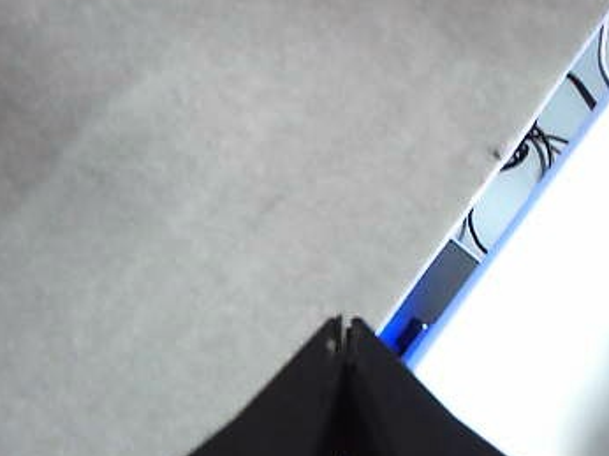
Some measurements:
<question>Based on this photo, what's the distance between the point at <289, 34> and the point at <256, 108>? Measure in metres.</question>
<answer>0.046</answer>
<question>Quick one: the point at <90, 337> or the point at <477, 2>, which is farther out from the camera?</question>
<answer>point at <477, 2></answer>
<question>The point at <113, 34> is it farther from camera than the point at <407, 437>?</question>
<answer>Yep.</answer>
<question>How far off is the point at <407, 437> from the point at <477, 2>? Measure in metres.</question>
<answer>0.400</answer>
<question>What's the depth to the point at <289, 34>? Measure in metres.</question>
<answer>0.426</answer>
<question>Estimate the camera's range to the point at <88, 418>. Measure in metres.</question>
<answer>0.382</answer>
